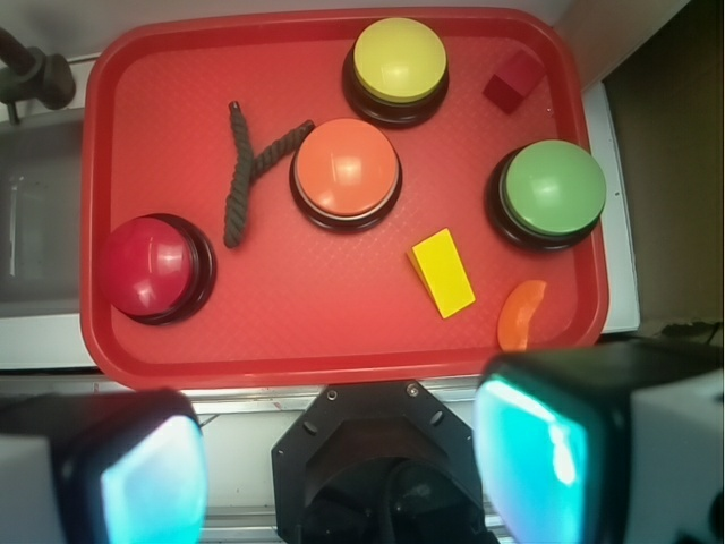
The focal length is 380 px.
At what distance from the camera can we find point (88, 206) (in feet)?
0.89

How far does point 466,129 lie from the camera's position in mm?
301

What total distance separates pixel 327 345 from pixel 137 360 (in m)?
0.14

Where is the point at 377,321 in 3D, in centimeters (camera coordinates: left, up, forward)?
(-2.5, -3.3, 28.6)

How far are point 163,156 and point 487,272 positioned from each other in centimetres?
27.2

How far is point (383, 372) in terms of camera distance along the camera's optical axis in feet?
0.88

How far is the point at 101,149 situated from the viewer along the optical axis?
28.2 centimetres

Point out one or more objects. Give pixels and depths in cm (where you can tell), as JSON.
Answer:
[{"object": "red button", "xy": [153, 266], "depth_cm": 25.2}, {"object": "green rope", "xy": [245, 170]}]

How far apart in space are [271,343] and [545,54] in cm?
33.1

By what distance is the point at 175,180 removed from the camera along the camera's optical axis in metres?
0.29

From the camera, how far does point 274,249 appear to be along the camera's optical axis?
0.29 m

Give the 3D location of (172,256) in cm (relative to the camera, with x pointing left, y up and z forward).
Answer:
(11.9, 1.4, 25.5)

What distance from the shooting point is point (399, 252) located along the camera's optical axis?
29.0 cm

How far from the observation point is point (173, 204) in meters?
0.29

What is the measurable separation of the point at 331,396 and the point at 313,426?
0.078 ft
